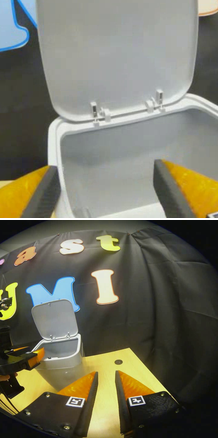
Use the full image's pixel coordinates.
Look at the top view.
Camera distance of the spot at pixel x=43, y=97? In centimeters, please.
54 cm

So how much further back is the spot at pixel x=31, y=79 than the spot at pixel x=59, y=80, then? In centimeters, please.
26 cm

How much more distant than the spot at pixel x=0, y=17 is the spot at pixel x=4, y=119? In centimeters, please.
10 cm

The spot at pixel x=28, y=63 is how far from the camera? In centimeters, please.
49 cm

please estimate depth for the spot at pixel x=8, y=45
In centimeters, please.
46 cm

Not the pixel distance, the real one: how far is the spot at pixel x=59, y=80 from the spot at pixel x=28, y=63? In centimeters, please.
29 cm

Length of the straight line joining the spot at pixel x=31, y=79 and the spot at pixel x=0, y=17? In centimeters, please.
19 cm

